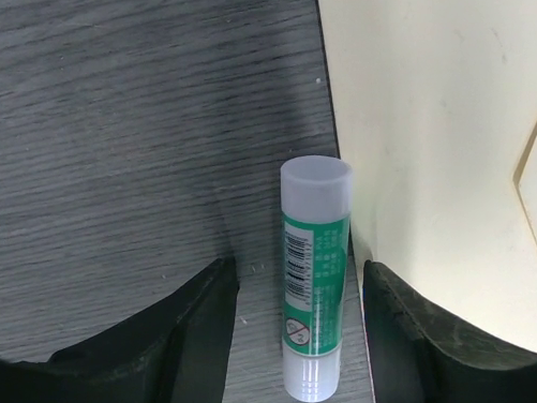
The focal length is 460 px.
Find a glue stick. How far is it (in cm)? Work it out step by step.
Location: (316, 176)
Endpoints: (284, 279), (344, 279)
Span in the image = 344 - 284 = 60 px
Actual span ≈ 1.7 cm
Distance = focal length * actual span / span in the image = 460 * 1.7 / 60 = 13.0 cm
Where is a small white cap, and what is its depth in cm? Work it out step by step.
Location: (310, 371)
Endpoints: (283, 372), (339, 375)
Span in the image = sqrt((339 - 283)^2 + (375 - 372)^2) = 56 px
Actual span ≈ 1.9 cm
Distance = focal length * actual span / span in the image = 460 * 1.9 / 56 = 15.6 cm
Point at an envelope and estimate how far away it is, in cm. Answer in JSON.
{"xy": [524, 65], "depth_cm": 12.5}
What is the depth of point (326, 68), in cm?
12.3
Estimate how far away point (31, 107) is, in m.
0.121
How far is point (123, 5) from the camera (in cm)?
11.1
